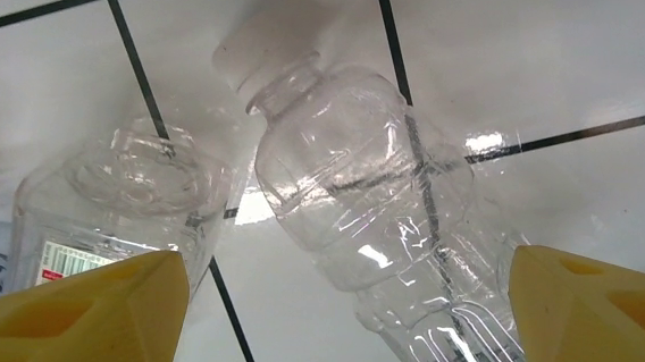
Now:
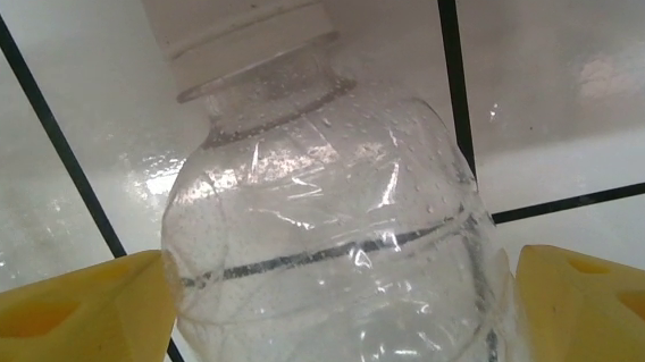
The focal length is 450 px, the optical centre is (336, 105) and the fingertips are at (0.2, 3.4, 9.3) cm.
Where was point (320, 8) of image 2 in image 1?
[302, 40]
